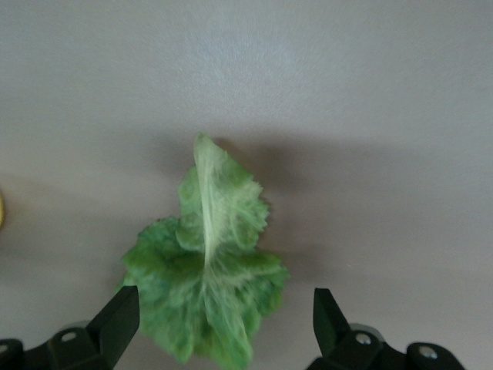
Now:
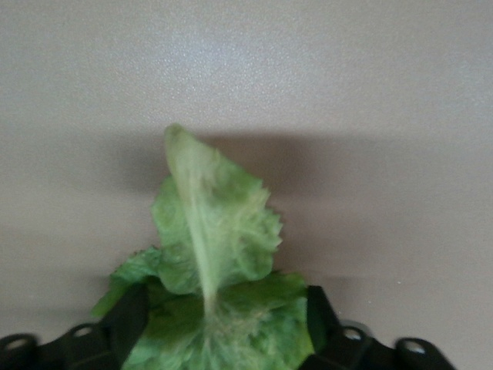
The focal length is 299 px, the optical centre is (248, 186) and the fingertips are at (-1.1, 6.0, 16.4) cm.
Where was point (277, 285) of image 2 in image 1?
[261, 259]
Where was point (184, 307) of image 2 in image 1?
[189, 263]
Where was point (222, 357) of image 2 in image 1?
[213, 299]
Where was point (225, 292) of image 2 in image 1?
[220, 253]
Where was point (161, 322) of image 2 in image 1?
[171, 272]
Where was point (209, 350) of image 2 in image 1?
[204, 293]
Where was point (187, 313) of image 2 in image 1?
[191, 266]
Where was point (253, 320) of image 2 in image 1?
[239, 278]
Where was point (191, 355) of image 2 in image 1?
[191, 296]
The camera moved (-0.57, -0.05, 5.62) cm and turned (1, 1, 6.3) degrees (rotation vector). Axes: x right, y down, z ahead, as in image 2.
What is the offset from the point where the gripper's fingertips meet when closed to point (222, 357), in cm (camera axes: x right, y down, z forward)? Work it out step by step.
Match in image 1: (213, 299)
Lens distortion: small
With the camera's turn undone = (213, 299) rotated by (-1, -1, -6.3) degrees = (220, 309)
Parallax in y = 309 - 357 = -48 px
Pixels from centre = 309 - 186 = 123 px
Depth = (focal length · move down - pixels from centre · move ahead) / parallax = (299 · (-0.05) - 123 · 5.62) / (-48) = (-14.95 - 691.26) / (-48) = -706.21 / (-48) = 14.7 cm
Right of the camera = (x - centre x) · depth / focal length = (222 - 248) · 14.7 / 299 = -1.3 cm
Down from the camera = (y - centre y) · depth / focal length = (357 - 186) · 14.7 / 299 = 8.4 cm
From the fingertips = (right, down, depth) - fingertips = (-1.3, 8.4, 14.7) - (-1.1, 6.0, 16.4) = (-0.2, 2.4, -1.7) cm
If I closed now, would that point be between the fingertips? no
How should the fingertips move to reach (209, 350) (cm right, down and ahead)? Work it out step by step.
Match in image 1: (204, 293)
Lens distortion: small
With the camera's turn undone = (204, 293) rotated by (-1, -1, -6.3) degrees = (211, 304)
Parallax in y = 304 - 350 = -46 px
Pixels from centre = 304 - 186 = 118 px
Depth = (focal length · move down - pixels from centre · move ahead) / parallax = (299 · (-0.05) - 118 · 5.62) / (-46) = (-14.95 - 663.16) / (-46) = -678.11 / (-46) = 14.7 cm
Right of the camera = (x - centre x) · depth / focal length = (209 - 248) · 14.7 / 299 = -1.9 cm
Down from the camera = (y - centre y) · depth / focal length = (350 - 186) · 14.7 / 299 = 8.1 cm
From the fingertips = (right, down, depth) - fingertips = (-1.9, 8.1, 14.7) - (-1.1, 6.0, 16.4) = (-0.8, 2.1, -1.7) cm
If I closed now, would that point be between the fingertips? no
